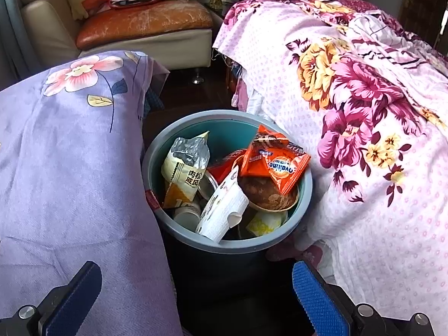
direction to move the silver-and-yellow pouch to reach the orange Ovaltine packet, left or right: right
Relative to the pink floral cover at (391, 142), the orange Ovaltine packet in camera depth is farther.
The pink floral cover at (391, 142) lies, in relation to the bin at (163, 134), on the right side of it in the image.
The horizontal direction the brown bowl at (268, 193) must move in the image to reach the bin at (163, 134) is left.
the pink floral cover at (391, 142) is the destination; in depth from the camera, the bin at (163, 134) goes closer
